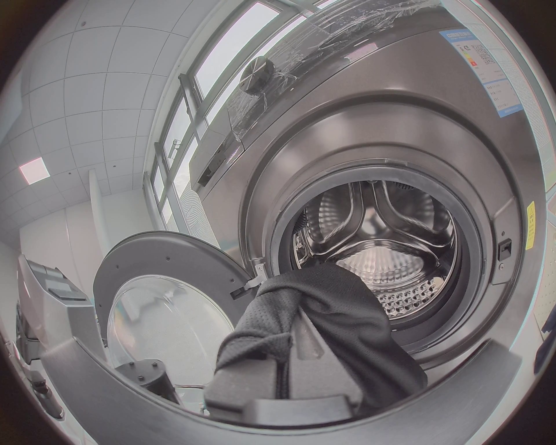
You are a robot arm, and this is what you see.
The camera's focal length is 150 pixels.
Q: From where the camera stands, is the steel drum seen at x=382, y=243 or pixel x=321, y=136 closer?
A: pixel x=321, y=136
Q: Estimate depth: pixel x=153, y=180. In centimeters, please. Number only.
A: 270.8
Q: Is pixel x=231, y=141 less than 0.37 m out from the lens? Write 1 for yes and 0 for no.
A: 1
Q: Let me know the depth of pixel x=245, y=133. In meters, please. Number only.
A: 0.206
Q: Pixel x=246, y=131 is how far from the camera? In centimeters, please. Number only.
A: 20.4
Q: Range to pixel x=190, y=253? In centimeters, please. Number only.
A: 25.1
